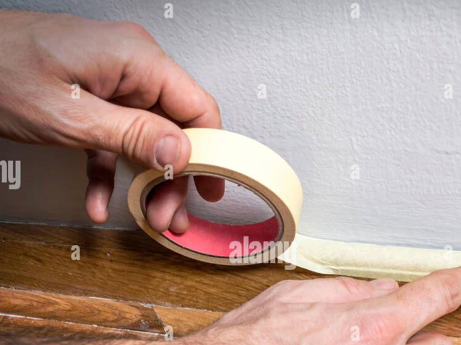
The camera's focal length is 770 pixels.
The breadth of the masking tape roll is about 10.3 centimeters.
